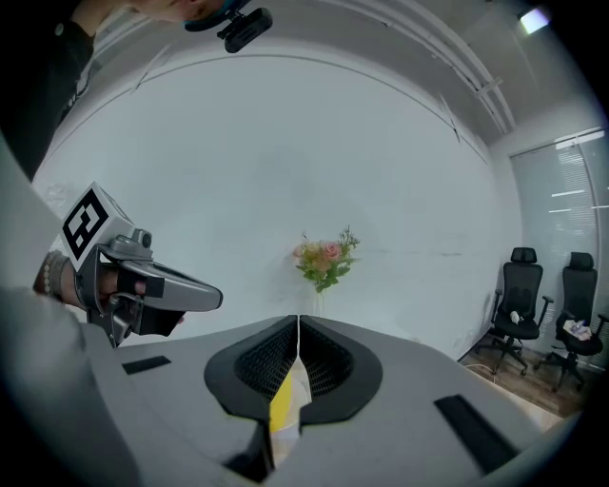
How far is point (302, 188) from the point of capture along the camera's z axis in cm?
48.3

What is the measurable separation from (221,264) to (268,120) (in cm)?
63.9

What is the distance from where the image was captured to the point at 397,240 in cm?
53.5

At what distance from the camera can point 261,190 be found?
479 millimetres

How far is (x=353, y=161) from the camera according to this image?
0.514 m

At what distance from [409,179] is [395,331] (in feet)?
2.223

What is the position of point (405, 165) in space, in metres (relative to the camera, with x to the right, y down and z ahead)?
(0.493, -0.382, 0.556)

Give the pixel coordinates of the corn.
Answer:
(281, 402)

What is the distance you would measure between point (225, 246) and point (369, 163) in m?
0.656

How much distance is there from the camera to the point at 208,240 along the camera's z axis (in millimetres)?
467

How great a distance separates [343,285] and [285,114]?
29.87 inches

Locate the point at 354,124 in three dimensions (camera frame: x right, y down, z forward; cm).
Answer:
(23.3, -55.4, 52.9)

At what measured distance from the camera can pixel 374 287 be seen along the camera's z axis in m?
0.519

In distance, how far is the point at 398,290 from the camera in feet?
1.758

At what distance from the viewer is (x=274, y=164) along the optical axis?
492 mm
